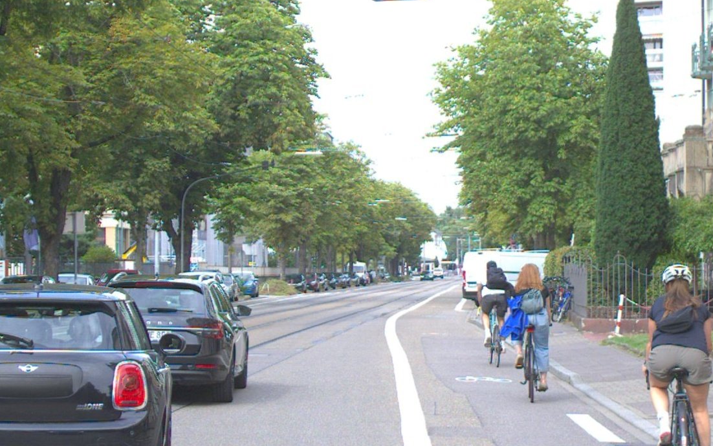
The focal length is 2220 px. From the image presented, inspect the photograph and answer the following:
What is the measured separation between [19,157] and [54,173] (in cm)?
909

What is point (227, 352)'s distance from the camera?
24.2 m

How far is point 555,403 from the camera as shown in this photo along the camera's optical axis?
87.6 feet

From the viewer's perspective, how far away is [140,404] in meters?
13.6

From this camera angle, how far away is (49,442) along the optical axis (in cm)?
1348

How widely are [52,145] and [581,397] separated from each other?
3741cm

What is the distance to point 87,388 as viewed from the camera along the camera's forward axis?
13244 millimetres

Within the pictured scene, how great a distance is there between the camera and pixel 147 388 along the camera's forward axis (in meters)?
13.7

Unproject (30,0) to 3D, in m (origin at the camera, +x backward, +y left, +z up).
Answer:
(-47.35, 6.95, 4.70)

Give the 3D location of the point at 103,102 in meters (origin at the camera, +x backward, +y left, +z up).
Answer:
(-68.20, 7.76, 3.68)

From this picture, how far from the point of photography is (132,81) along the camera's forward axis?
2687 inches

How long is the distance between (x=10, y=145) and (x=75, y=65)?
5.56 metres

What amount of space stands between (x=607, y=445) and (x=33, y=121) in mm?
41134

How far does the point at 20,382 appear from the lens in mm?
13607

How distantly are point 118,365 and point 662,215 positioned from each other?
1424 inches

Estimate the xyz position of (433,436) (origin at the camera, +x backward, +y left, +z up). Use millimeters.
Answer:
(-20922, -725, -2004)

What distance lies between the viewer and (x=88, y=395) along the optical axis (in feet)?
43.3

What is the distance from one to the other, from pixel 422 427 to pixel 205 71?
46.2 m
